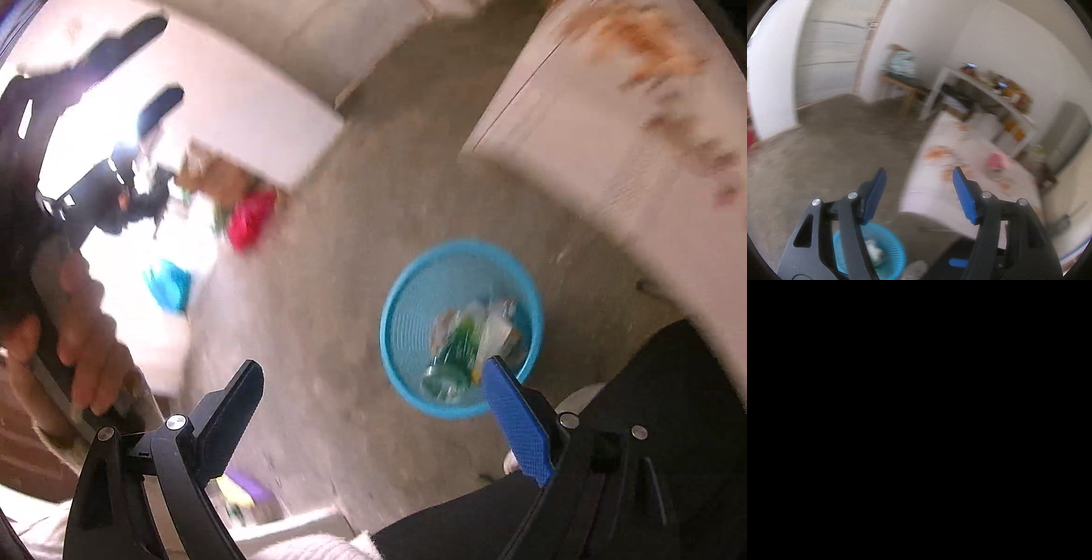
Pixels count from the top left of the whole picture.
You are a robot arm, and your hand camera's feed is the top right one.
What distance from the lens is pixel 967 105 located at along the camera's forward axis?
1.373 m

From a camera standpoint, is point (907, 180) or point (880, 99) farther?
point (880, 99)

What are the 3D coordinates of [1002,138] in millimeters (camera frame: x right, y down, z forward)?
(1275, 17, 1774)

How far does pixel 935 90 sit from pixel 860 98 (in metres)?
0.876

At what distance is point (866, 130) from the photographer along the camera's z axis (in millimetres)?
1049

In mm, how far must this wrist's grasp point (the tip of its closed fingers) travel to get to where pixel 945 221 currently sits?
189

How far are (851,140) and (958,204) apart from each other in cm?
87.4

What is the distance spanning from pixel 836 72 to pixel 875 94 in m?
0.523

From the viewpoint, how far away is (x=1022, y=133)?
1924mm

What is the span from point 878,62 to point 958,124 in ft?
3.564

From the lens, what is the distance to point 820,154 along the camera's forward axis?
26.89 inches

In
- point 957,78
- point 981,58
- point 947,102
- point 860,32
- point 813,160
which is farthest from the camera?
point 981,58

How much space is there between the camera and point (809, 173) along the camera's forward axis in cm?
54.8

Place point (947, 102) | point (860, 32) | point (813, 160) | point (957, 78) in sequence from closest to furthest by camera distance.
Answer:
point (813, 160) < point (860, 32) < point (947, 102) < point (957, 78)

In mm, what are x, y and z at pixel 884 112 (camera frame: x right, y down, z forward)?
(-386, -264, 1373)

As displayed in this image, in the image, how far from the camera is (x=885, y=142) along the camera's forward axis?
104.1 centimetres

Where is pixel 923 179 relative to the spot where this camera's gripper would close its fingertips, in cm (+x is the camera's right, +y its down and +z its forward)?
(1.0, 7.4, 20.6)

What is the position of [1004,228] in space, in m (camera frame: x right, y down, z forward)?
(0.240, 0.257, 0.253)

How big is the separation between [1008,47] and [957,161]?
2.516 metres

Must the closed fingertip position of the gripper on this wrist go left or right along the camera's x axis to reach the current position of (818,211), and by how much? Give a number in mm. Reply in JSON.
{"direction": "left", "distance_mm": 61}

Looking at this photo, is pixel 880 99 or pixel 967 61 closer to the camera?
pixel 880 99

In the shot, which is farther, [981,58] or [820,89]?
[981,58]

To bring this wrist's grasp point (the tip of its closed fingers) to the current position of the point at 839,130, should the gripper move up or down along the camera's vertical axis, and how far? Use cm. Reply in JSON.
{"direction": "up", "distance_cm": 8.9}

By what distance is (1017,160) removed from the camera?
61.43 inches

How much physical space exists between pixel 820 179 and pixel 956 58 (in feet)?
8.730

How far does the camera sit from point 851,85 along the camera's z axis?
4.332 ft

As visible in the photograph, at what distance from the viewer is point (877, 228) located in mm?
366
